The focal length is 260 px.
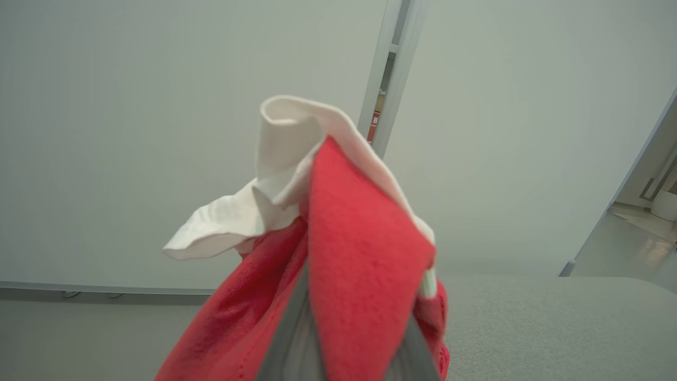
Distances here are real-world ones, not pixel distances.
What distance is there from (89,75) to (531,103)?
992mm

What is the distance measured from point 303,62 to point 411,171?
37.1 centimetres

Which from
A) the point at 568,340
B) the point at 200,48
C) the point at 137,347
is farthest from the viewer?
the point at 137,347

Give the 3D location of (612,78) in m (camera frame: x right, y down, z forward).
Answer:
(0.780, -0.316, 0.693)

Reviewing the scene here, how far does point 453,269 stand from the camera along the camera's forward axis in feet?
2.792

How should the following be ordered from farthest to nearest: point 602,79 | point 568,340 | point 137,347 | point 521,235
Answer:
point 521,235 > point 602,79 > point 137,347 > point 568,340

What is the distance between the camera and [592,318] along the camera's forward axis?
0.449 meters

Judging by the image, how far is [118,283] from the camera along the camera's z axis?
62.5 cm

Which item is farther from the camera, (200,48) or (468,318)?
(200,48)

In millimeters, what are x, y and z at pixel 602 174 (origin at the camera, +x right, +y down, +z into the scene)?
(899, -51, 844)

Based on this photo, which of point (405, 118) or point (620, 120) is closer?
point (405, 118)

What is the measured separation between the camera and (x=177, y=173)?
1.832ft

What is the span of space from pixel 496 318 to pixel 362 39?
0.568 m

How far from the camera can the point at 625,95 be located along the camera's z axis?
2.384 feet

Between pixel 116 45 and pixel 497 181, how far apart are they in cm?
94.3

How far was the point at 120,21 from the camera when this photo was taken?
0.428m

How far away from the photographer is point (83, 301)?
0.635 meters

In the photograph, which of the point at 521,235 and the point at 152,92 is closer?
the point at 152,92

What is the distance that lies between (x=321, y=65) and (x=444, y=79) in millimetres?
290

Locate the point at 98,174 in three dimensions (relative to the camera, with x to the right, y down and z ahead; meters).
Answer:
(-0.500, -0.032, 0.522)

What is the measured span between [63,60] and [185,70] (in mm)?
208

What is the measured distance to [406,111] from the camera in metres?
0.615

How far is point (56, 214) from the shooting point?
20.94 inches
